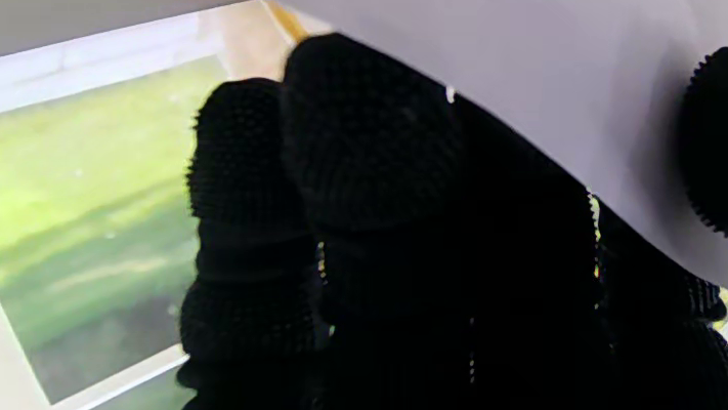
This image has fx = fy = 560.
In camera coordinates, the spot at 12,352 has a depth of 40 cm.
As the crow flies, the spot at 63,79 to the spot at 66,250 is 11 cm.
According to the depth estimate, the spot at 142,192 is 41 cm from the camera.
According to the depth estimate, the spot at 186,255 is 41 cm from the camera.
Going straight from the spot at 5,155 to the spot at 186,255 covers 12 cm.
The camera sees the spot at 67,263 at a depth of 40 cm.
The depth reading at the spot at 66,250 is 40 cm.
